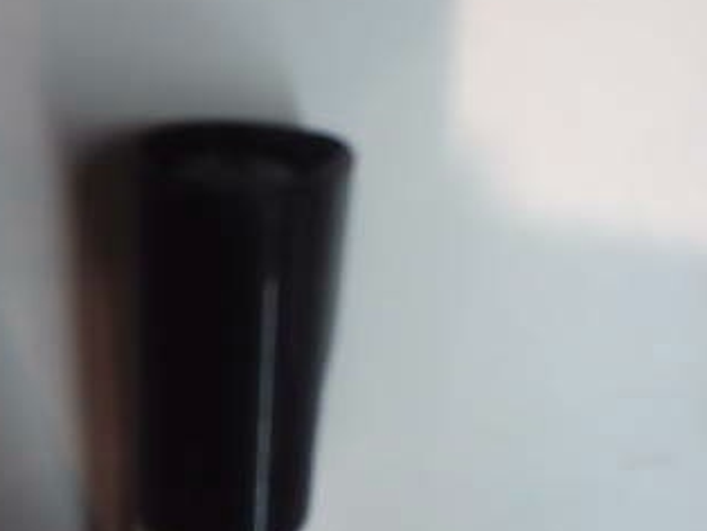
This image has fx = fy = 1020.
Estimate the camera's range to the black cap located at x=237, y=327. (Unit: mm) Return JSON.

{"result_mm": 72}

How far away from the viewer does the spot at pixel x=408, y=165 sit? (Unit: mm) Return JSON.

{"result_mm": 84}

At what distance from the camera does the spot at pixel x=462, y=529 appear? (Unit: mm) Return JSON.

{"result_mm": 102}

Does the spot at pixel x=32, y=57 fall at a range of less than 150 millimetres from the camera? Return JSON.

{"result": true}

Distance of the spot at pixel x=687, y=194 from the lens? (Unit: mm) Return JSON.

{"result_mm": 91}

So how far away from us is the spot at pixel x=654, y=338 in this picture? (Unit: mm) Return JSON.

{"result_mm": 97}

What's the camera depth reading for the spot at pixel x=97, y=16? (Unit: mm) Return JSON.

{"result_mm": 74}

